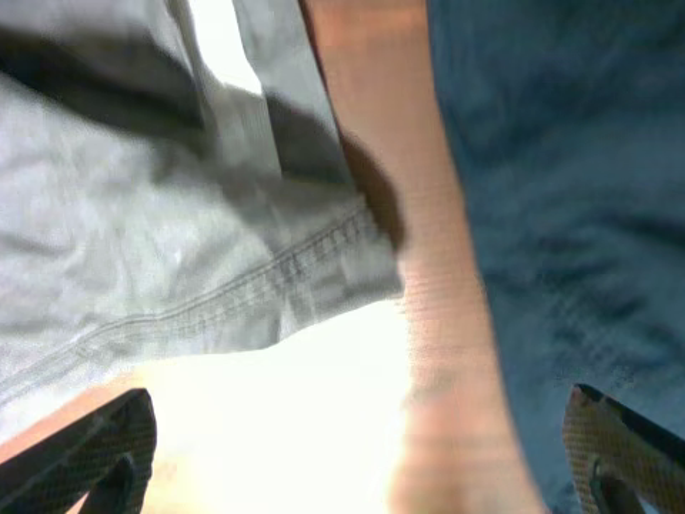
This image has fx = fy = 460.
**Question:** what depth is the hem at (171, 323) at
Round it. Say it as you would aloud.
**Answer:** Nine inches.

